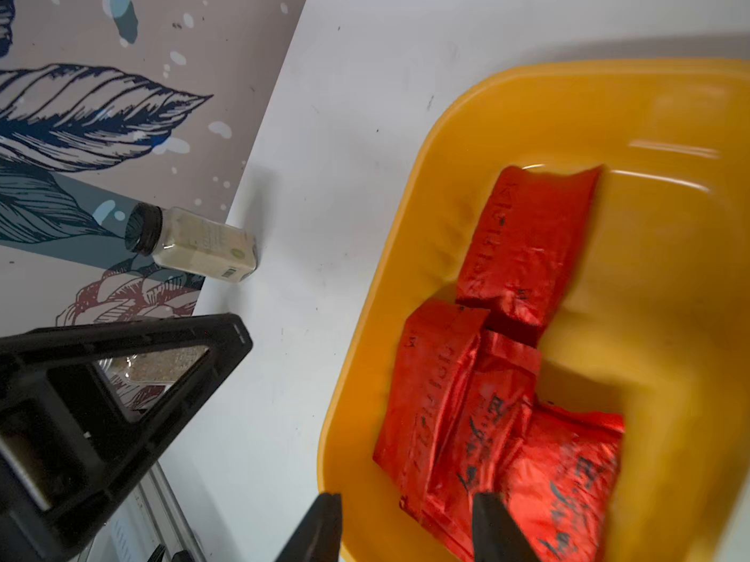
- wrist cam up-down from the tool axis to the mustard-yellow storage box near (x=718, y=299): up 0.6 inches
- the mustard-yellow storage box near (x=718, y=299) L/R of the jaws: right
- forward gripper travel left to the mustard-yellow storage box near (x=718, y=299): 3.4 inches
